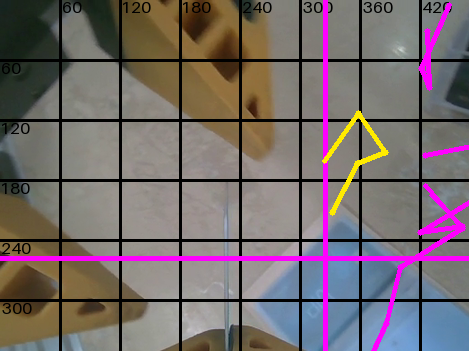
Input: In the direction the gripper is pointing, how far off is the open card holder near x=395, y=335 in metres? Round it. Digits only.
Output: 0.10
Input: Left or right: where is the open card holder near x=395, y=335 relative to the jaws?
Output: right
